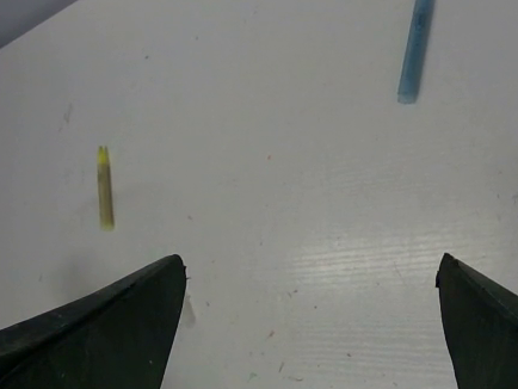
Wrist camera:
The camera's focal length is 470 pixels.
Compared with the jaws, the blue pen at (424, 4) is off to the right.
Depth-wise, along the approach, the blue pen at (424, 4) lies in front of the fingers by 26.0 cm.
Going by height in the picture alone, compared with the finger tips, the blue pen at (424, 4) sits higher.
